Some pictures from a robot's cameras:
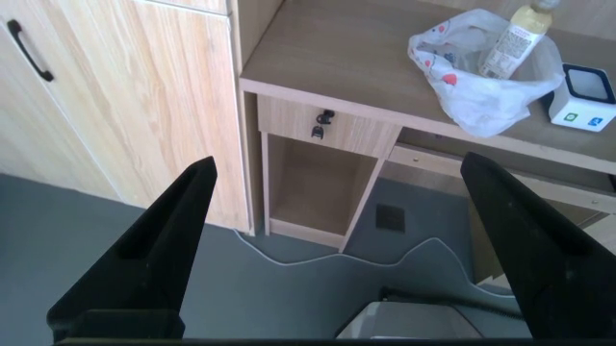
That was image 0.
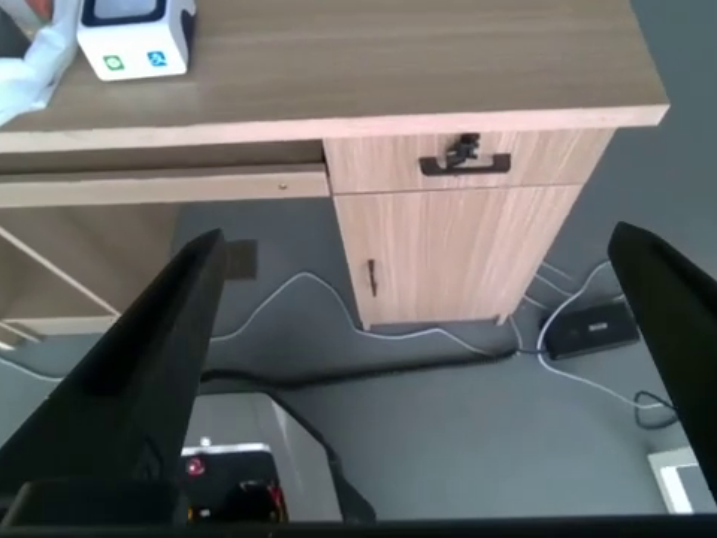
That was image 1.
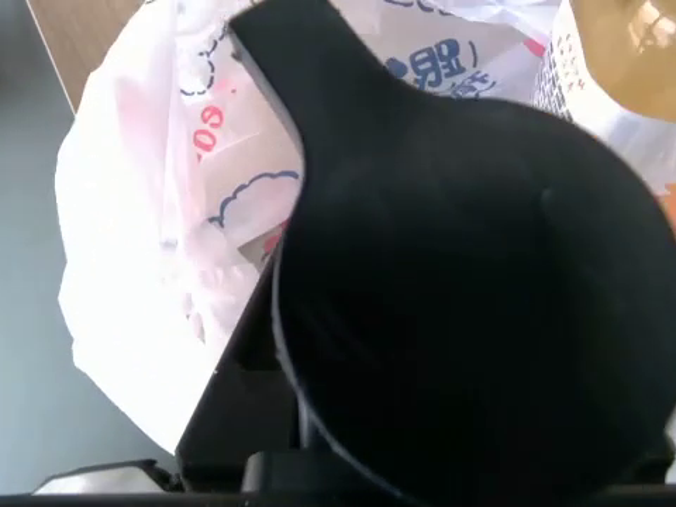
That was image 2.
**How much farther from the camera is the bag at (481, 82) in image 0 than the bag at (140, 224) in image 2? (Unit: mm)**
357 millimetres.

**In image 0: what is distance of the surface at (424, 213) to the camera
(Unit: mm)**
1252 millimetres.

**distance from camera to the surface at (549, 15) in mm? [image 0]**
545 millimetres.

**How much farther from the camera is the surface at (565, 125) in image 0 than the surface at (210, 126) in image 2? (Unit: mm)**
366 millimetres.

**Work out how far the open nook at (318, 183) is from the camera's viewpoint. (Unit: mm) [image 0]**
1163 millimetres.

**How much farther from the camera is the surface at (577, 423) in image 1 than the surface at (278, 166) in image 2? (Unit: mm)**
816 millimetres.

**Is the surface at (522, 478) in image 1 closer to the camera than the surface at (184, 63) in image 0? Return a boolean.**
False

